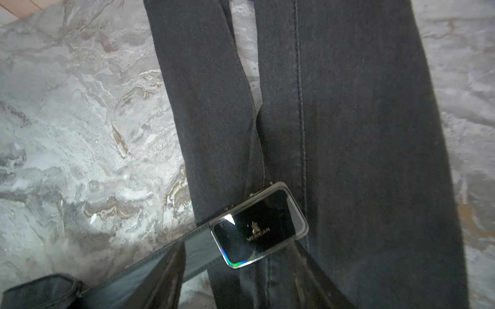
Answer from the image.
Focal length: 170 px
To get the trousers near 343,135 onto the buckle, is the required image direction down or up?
down
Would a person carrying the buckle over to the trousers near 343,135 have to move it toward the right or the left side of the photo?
right
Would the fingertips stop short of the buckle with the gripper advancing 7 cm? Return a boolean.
false
